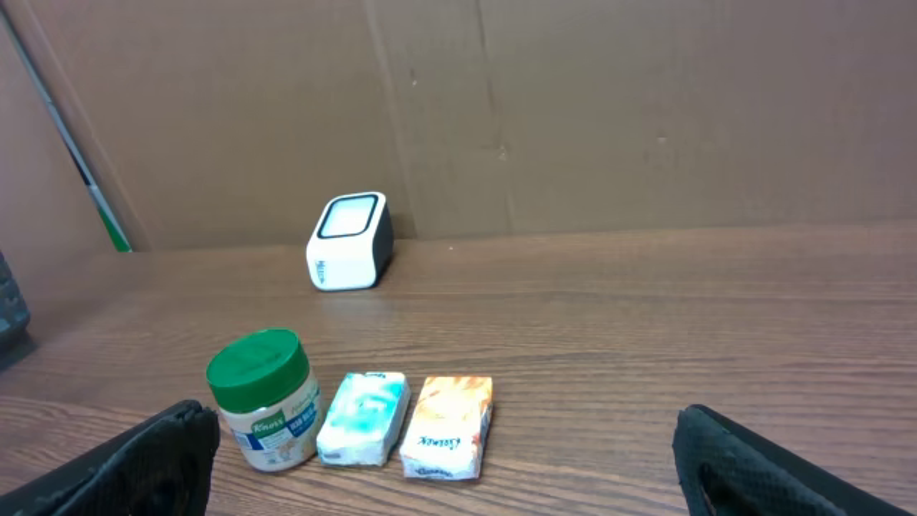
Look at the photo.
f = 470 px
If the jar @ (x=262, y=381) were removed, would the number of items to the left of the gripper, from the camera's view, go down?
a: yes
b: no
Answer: a
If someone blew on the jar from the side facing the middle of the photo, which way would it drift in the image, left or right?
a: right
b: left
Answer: b
